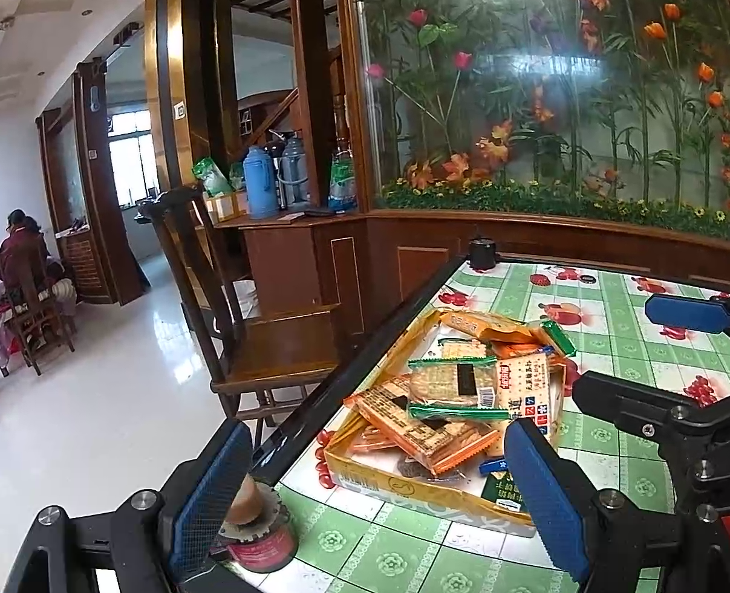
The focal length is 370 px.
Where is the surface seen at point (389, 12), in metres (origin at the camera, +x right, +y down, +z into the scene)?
(0.094, -1.234, 1.269)

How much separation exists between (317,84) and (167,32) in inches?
45.42

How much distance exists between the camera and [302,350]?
107.0 centimetres

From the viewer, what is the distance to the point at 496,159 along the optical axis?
4.357ft

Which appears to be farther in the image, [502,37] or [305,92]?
[305,92]

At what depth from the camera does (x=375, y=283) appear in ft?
5.671

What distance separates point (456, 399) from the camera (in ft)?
0.883

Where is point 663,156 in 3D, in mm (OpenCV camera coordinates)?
(1165, -582, 1041)

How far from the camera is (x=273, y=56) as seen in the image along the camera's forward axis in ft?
13.182

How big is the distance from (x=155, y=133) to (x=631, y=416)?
253.1 centimetres

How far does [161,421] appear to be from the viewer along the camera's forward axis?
4.969 ft

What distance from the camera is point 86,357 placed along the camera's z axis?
216.9 centimetres

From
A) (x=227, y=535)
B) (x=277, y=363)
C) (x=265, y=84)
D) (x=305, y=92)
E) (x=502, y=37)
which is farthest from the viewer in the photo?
(x=265, y=84)

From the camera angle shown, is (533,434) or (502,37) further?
(502,37)

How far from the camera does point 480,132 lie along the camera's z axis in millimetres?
1321

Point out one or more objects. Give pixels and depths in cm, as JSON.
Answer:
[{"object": "small red can", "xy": [260, 535], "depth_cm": 20.0}, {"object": "black pot", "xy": [482, 251], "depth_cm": 75.9}, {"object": "shallow yellow tray", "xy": [432, 496], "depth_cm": 24.5}, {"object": "wooden chair", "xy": [275, 342], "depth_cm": 113.6}]

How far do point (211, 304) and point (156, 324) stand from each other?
1987 millimetres

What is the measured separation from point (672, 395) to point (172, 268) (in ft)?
3.023
